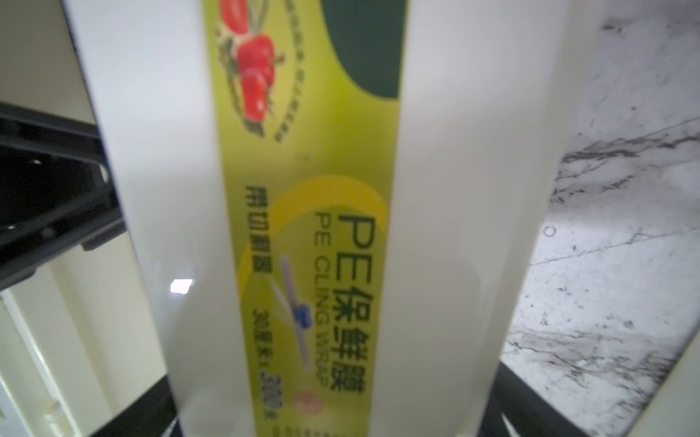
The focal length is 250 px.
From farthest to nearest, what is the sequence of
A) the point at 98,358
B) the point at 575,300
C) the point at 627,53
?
the point at 98,358 > the point at 575,300 > the point at 627,53

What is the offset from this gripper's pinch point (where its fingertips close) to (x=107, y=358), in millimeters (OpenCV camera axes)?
(-189, 58, 101)

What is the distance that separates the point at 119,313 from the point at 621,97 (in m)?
0.349

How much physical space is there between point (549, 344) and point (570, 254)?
2.22 inches

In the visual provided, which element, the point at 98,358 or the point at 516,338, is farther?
the point at 98,358

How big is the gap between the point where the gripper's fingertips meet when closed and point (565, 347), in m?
0.145

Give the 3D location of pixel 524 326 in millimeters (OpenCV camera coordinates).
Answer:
(111, 64, 149)

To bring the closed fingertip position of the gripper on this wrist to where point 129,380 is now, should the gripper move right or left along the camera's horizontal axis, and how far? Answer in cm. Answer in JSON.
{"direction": "left", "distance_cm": 18.7}

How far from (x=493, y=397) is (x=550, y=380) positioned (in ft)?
0.441

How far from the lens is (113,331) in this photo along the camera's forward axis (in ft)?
0.659

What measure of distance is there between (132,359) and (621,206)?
0.359 meters

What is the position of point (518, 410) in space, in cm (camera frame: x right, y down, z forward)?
(4.5, 4.7, 6.2)

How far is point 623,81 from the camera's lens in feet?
0.353

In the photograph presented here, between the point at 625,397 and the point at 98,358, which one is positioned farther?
the point at 98,358

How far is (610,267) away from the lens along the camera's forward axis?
12.9 cm

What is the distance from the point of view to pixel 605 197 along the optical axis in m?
0.121

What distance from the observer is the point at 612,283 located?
0.428ft

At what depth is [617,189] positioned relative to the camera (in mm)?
119

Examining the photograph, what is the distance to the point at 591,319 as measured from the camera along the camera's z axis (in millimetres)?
139

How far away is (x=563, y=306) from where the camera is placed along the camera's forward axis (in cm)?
14.0

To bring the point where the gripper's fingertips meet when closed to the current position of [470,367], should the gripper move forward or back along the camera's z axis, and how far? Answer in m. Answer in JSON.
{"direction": "back", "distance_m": 0.037}

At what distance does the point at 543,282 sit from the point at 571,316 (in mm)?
26

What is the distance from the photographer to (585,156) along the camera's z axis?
0.118 metres

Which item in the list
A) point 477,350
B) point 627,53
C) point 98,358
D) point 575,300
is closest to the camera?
point 477,350

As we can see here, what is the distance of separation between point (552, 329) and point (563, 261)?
4.2cm

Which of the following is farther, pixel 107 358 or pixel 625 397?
pixel 107 358

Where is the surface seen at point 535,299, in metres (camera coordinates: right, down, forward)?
(0.113, 0.047, 0.143)
